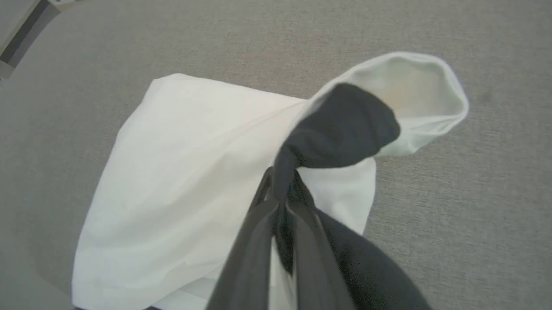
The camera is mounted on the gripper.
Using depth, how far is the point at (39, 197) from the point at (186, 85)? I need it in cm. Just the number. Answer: 25.3
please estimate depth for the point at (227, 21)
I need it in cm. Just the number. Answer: 27.8
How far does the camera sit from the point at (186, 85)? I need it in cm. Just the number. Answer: 23.1
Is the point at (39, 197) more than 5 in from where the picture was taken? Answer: Yes.
